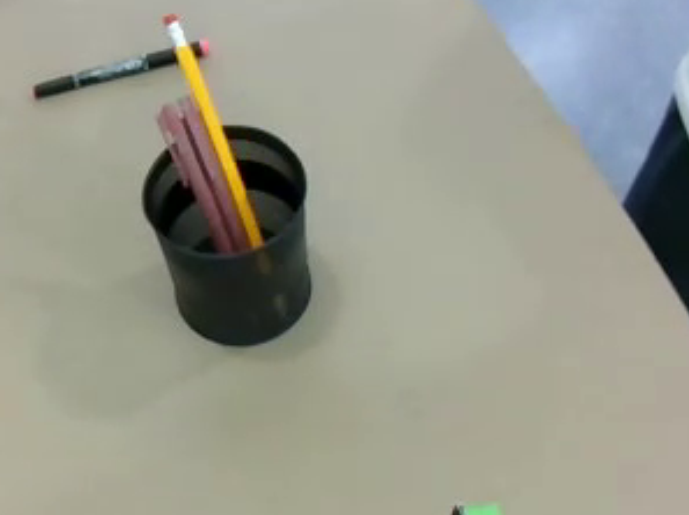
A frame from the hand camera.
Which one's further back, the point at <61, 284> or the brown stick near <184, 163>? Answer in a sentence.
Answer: The farther one is the point at <61, 284>.
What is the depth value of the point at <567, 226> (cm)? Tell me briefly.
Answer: Around 52.4 cm.
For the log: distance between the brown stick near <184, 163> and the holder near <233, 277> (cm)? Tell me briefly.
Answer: Roughly 6.3 cm.
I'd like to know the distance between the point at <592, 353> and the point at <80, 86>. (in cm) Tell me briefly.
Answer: Somewhere around 39.8 cm.
